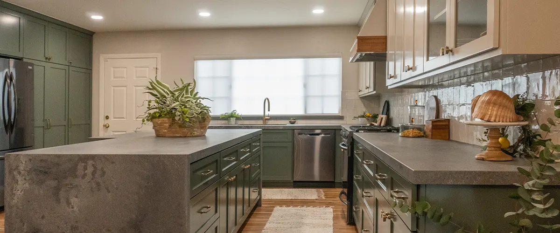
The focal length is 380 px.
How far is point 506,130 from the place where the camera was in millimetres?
1828

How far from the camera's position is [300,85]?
19.5 feet

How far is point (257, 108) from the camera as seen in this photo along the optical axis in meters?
6.00

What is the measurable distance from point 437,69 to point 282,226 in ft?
6.69

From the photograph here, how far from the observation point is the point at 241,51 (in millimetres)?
5961

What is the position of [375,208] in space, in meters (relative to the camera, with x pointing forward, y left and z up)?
(2.14, -0.54, -0.52)

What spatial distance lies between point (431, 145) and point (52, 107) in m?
5.11

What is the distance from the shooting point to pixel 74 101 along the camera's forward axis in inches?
228

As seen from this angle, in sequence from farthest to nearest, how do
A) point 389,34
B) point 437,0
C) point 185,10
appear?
1. point 185,10
2. point 389,34
3. point 437,0

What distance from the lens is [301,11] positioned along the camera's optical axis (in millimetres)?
4965

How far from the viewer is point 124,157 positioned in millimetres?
1735

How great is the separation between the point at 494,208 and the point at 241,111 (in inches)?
196

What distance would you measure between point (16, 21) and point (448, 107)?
4968 millimetres

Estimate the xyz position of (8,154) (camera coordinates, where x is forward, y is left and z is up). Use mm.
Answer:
(1743, 1247, -174)

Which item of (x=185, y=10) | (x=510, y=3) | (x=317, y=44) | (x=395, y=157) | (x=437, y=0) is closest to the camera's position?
(x=510, y=3)

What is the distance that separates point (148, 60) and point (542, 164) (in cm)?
596

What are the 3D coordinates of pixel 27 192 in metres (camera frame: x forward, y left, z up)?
(1.75, 1.16, -0.35)

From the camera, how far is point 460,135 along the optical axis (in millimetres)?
2418

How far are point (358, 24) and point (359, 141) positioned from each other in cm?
324

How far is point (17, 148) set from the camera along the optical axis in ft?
14.3

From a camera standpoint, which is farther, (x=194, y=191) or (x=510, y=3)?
(x=194, y=191)

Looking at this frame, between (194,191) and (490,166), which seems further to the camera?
(194,191)

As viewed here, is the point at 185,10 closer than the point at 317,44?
Yes
